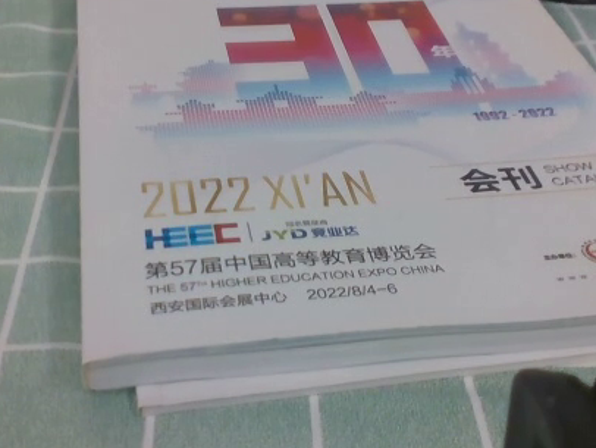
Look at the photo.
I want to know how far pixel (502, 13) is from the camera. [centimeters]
44.1 centimeters.
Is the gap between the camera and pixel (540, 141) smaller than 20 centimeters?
No.
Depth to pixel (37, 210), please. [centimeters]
33.2 centimeters.
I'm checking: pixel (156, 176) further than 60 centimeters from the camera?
No.
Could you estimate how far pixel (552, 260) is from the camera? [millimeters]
308 millimeters.
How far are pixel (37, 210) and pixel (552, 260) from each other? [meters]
0.187 meters.
